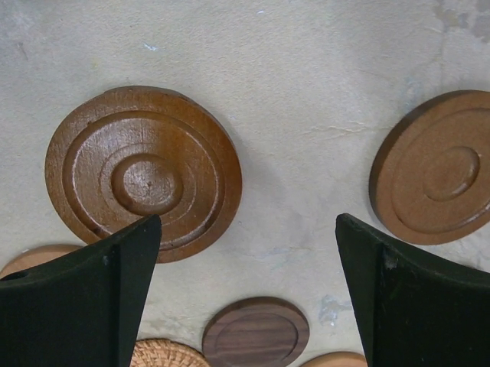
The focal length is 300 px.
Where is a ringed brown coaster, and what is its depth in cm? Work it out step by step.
Position in the image: (140, 151)
Opposite edges: (49, 145), (240, 196)
Apparent size = sqrt((240 - 49)**2 + (196 - 145)**2) = 198 px
Physical size ~ 10.7 cm
Depth = focal length * physical size / apparent size = 300 * 10.7 / 198 = 16.2 cm
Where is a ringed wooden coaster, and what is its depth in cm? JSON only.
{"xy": [429, 181], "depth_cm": 20.0}
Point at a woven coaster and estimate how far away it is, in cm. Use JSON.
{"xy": [151, 352], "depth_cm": 23.9}
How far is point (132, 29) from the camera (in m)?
0.148
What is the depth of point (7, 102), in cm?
15.4
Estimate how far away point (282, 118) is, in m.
0.177
